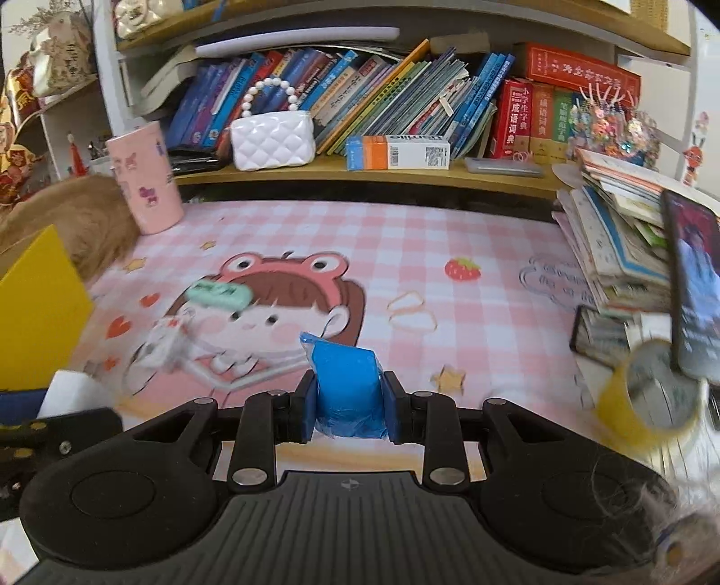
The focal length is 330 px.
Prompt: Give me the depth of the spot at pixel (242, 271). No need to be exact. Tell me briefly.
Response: Estimated at 35 cm.

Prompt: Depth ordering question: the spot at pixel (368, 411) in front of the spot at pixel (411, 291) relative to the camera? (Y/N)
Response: Y.

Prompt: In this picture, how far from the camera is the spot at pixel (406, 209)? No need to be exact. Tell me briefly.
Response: It's roughly 44 cm from the lens.

